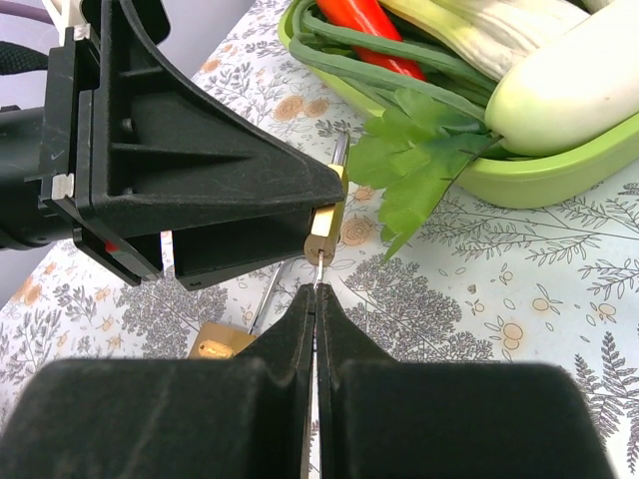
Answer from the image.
Looking at pixel (251, 230) and pixel (418, 86), what sits nearer the lens is pixel (251, 230).
Depth-wise, of pixel (71, 231) and pixel (444, 28), the nearer is pixel (71, 231).
Straight-line distance, pixel (251, 230) to pixel (418, 86): 5.6 in.
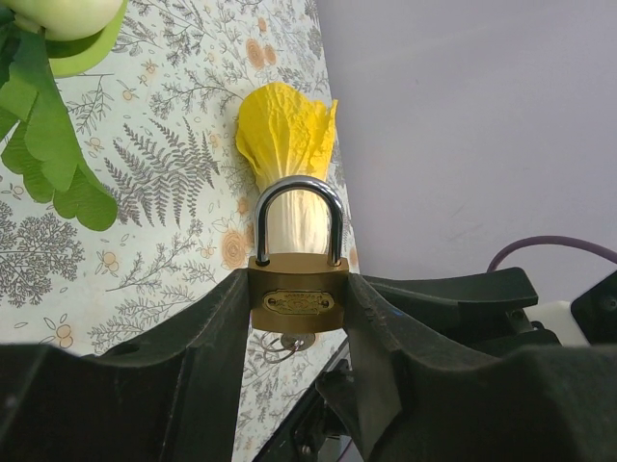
Looking at pixel (540, 141) and pixel (299, 292), what sits nearer the lens is pixel (299, 292).
Depth-wise, of pixel (287, 42) and pixel (112, 133), the nearer is pixel (112, 133).
Straight-line distance, pixel (299, 292) to pixel (287, 42): 21.5 in.
